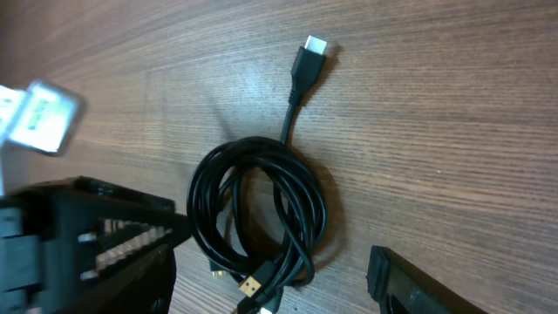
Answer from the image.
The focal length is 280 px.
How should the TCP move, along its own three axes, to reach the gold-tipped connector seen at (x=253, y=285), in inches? left 0.7, down 3.8, forward 2.8
